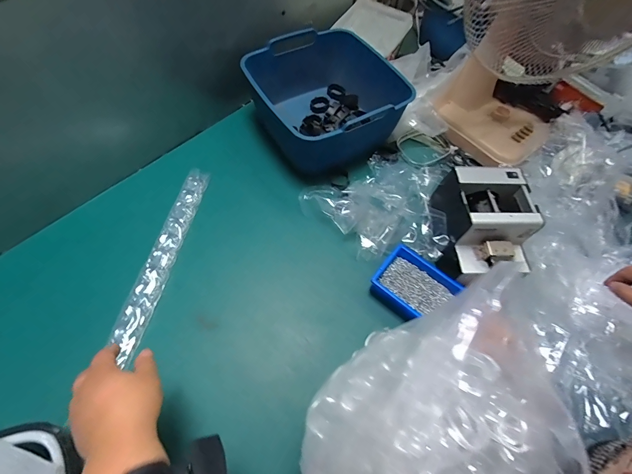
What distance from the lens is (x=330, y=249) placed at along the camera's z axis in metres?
0.624

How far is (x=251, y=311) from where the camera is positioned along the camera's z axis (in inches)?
22.45

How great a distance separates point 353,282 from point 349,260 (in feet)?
0.148

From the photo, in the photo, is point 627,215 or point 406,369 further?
point 627,215

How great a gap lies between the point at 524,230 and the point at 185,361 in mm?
589

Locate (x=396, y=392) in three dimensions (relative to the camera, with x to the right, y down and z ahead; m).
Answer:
(0.083, 0.160, 0.331)

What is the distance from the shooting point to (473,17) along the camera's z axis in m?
0.534

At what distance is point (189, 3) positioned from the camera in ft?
2.202

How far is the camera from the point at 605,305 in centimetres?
54.4

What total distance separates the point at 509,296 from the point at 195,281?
55.0 cm

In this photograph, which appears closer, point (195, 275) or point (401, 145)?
point (195, 275)

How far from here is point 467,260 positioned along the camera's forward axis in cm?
54.7

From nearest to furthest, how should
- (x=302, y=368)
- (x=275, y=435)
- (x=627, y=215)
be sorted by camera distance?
(x=275, y=435) → (x=302, y=368) → (x=627, y=215)

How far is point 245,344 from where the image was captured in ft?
1.761

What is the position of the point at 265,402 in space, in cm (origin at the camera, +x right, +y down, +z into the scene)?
(-7.6, 24.9, 48.4)

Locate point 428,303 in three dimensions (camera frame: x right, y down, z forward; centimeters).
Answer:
(19.3, 11.5, 55.1)

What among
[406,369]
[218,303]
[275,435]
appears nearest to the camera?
[406,369]

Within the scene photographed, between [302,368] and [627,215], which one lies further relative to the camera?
[627,215]

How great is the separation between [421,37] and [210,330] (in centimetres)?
105.8

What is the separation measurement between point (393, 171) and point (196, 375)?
540 millimetres

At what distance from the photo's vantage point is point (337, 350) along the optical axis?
52.2cm

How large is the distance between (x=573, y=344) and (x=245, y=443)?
0.542 m

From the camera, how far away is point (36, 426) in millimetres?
415
